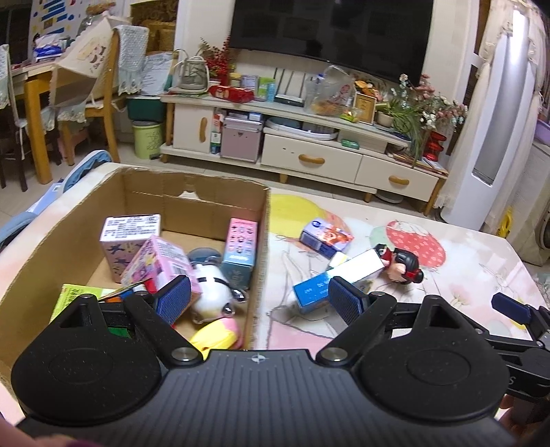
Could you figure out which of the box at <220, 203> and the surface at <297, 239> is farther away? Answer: The surface at <297, 239>
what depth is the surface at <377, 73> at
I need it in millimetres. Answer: Around 1252 millimetres
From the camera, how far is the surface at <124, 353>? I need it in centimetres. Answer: Around 5 centimetres
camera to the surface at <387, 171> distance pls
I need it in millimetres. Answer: Around 1320 millimetres
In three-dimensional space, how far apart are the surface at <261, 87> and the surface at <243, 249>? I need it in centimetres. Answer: Around 133 centimetres
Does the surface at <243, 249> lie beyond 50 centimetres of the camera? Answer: No
